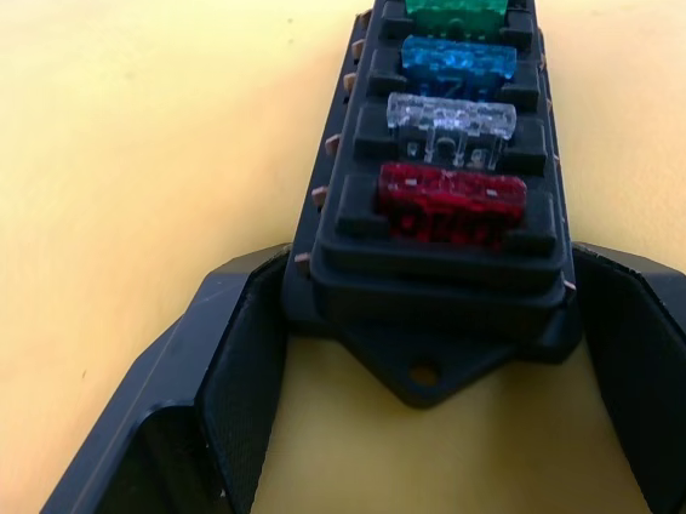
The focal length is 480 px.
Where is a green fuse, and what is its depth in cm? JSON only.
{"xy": [451, 11], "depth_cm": 10.7}
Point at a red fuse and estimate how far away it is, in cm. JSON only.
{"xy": [429, 204], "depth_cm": 7.3}
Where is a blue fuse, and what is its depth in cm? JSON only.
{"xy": [442, 68], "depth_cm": 9.6}
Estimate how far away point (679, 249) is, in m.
0.10
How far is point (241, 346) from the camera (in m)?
0.07
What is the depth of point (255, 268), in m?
0.08
